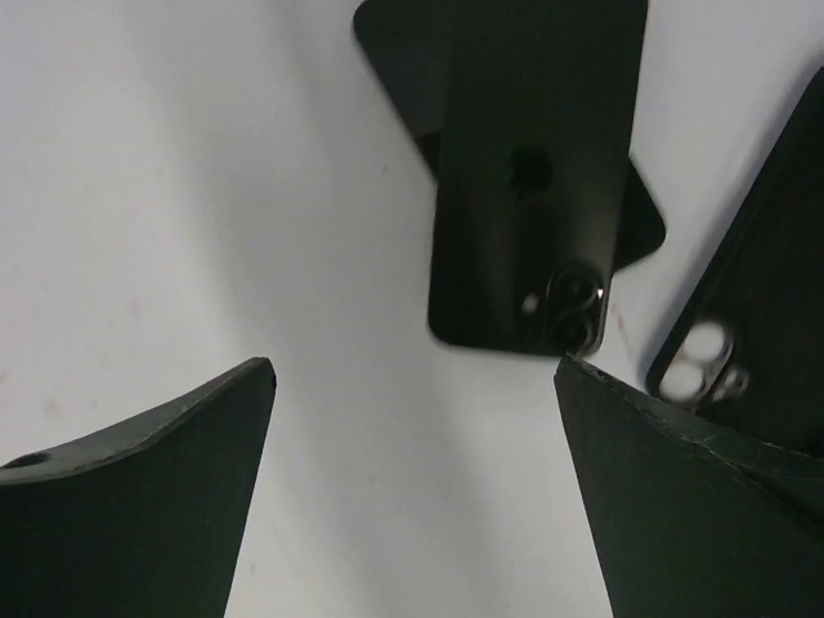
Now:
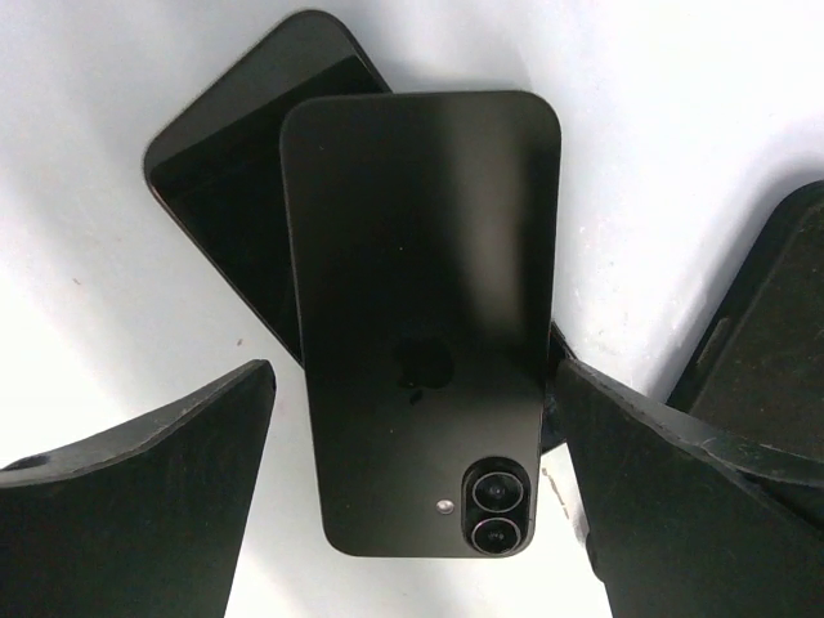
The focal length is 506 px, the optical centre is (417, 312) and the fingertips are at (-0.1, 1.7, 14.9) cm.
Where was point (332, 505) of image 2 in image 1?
[438, 298]
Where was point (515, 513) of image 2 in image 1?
[589, 311]
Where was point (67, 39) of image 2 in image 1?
out of view
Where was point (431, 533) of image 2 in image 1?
[517, 328]
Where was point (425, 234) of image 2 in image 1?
[543, 68]
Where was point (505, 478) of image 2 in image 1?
[582, 279]
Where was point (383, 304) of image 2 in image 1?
[506, 119]
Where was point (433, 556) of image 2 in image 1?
[514, 353]
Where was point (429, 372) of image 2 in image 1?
[533, 175]
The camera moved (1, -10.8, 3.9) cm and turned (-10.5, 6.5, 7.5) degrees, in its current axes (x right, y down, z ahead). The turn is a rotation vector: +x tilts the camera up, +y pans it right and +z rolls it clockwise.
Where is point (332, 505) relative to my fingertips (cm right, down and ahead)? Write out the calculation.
Same point in image 1: (438, 298)
Lens distortion: small
Without the rotation = (438, 298) rotated by (10.5, -6.5, -7.5) degrees = (372, 205)
Parallax in y = 205 - 505 = -300 px
Pixels from centre = 205 - 312 = -107 px
Depth = (focal length * move down - pixels from centre * move ahead) / parallax = (506 * (-10.8) - (-107) * 3.9) / (-300) = (-5464.8 - (-417.3)) / (-300) = -5047.5 / (-300) = 16.8 cm
Right of the camera = (x - centre x) * depth / focal length = (332 - 417) * 16.8 / 506 = -2.8 cm
Down from the camera = (y - centre y) * depth / focal length = (505 - 312) * 16.8 / 506 = 6.4 cm
Offset = (right, down, depth) - fingertips = (-2.8, 6.4, 16.8) - (-0.1, 1.7, 14.9) = (-2.7, 4.7, 1.9) cm
If I closed now, would that point be between the fingertips? no
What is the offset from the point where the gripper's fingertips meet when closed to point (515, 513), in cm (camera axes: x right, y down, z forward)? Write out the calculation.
Same point in image 1: (589, 311)
Lens distortion: small
Without the rotation = (589, 311) rotated by (10.5, -6.5, -7.5) degrees = (522, 200)
Parallax in y = 200 - 513 = -313 px
Pixels from centre = 200 - 312 = -112 px
Depth = (focal length * move down - pixels from centre * move ahead) / parallax = (506 * (-10.8) - (-112) * 3.9) / (-313) = (-5464.8 - (-436.8)) / (-313) = -5028 / (-313) = 16.1 cm
Right of the camera = (x - centre x) * depth / focal length = (515 - 417) * 16.1 / 506 = 3.1 cm
Down from the camera = (y - centre y) * depth / focal length = (513 - 312) * 16.1 / 506 = 6.4 cm
Offset = (right, down, depth) - fingertips = (3.1, 6.4, 16.1) - (-0.1, 1.7, 14.9) = (3.2, 4.7, 1.2) cm
If I closed now, would that point be between the fingertips? no
